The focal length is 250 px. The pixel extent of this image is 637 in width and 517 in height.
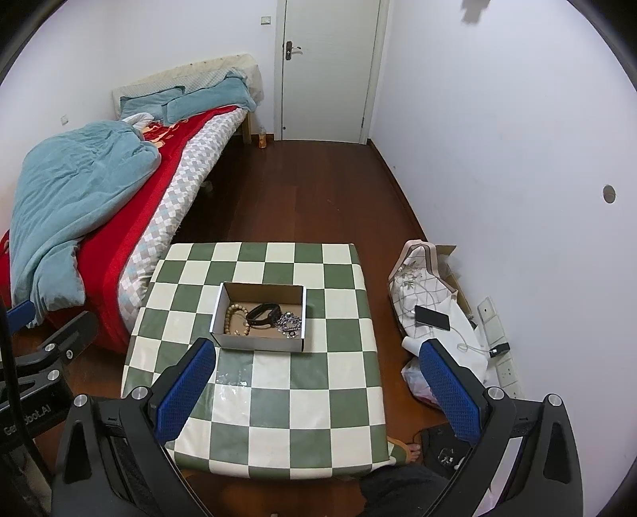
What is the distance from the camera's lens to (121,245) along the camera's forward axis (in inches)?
22.19

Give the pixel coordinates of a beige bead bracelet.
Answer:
[235, 316]

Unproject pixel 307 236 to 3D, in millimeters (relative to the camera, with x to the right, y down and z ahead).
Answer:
(-48, -186, 1336)

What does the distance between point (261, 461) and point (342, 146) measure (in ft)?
8.009

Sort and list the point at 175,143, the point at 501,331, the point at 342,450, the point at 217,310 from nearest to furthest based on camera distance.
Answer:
the point at 342,450 → the point at 217,310 → the point at 501,331 → the point at 175,143

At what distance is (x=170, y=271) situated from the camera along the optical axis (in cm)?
58.6

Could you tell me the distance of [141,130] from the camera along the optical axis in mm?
1335

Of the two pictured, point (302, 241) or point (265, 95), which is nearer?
point (302, 241)

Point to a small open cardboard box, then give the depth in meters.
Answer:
(259, 342), 0.445 meters

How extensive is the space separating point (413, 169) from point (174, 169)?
1356 millimetres

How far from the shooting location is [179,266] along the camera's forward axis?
598 millimetres

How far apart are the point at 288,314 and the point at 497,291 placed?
75.0cm

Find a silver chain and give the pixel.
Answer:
(290, 324)

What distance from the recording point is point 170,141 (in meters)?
1.083

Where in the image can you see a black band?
[263, 314]

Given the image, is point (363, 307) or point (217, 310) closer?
point (217, 310)

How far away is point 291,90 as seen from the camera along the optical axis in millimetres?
1776

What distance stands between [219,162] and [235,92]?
2.075 ft

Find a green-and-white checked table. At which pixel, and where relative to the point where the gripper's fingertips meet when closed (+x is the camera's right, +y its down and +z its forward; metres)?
(275, 402), offset (-0.080, 0.214, 0.285)

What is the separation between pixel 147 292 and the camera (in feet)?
1.754

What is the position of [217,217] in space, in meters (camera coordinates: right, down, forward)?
(-0.606, -0.322, 1.395)

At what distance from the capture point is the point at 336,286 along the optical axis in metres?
0.595
